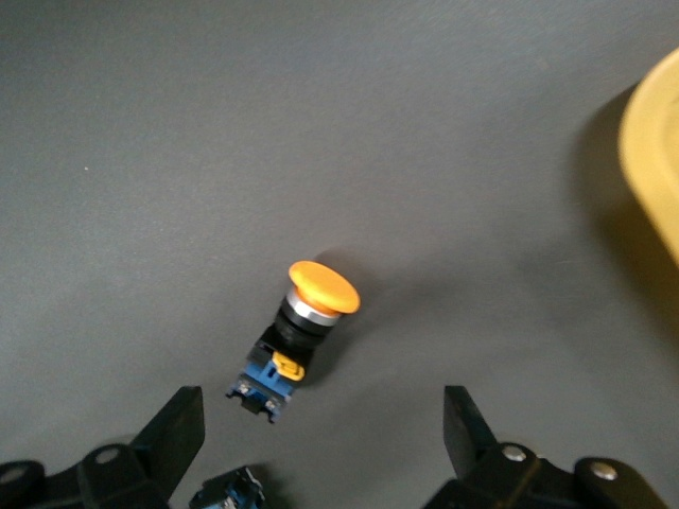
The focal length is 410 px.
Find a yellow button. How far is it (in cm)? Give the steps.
Location: (324, 288)
Opposite edges: (290, 267), (355, 310)
Apparent span = sqrt((355 - 290)^2 + (310 - 267)^2) = 78 px
Real span ≈ 3.9 cm
Depth = focal length * real span / apparent span = 410 * 3.9 / 78 = 20.5 cm
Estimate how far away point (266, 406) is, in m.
0.212
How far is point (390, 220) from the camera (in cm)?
21.5
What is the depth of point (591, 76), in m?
0.190
